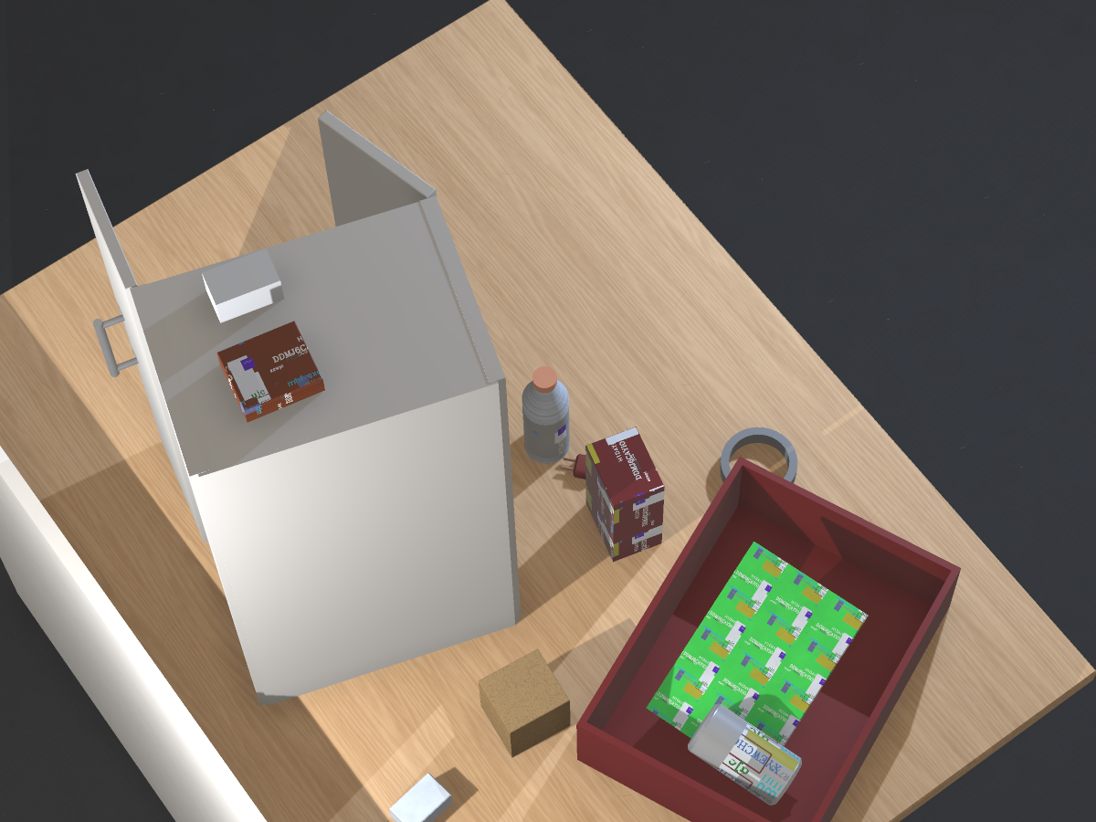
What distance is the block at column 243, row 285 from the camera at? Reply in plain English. Relative to the camera, the block at column 243, row 285 sits at a depth of 2.79 metres.
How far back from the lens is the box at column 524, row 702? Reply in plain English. The distance between the lens and the box at column 524, row 702 is 3.22 metres.
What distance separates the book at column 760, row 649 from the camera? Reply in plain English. In this image, the depth of the book at column 760, row 649 is roughly 3.23 metres.
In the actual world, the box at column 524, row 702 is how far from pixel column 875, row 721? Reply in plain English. From the box at column 524, row 702 to pixel column 875, row 721 it is 0.41 metres.
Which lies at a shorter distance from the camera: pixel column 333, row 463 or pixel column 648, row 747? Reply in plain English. Checking pixel column 333, row 463 against pixel column 648, row 747, the one with less depth is pixel column 333, row 463.
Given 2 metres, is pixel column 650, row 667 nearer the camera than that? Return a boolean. False
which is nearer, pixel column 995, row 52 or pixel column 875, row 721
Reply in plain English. Of the two, pixel column 995, row 52 and pixel column 875, row 721, the one nearest the camera is pixel column 875, row 721.
